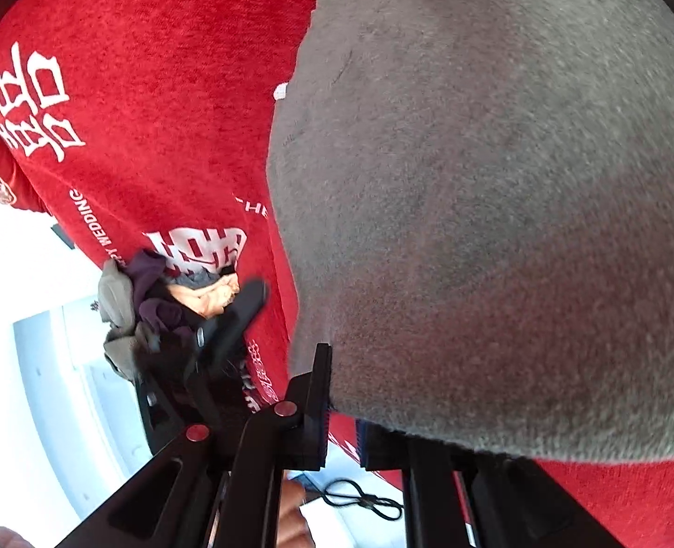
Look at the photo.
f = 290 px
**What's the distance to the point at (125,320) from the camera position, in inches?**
28.8 inches

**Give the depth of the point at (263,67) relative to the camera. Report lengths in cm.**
22.8 centimetres

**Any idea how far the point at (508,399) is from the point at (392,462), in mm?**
37 millimetres

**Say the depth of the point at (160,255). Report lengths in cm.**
68.6 centimetres

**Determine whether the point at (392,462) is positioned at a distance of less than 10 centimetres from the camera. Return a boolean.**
true

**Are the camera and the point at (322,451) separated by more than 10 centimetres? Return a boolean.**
false

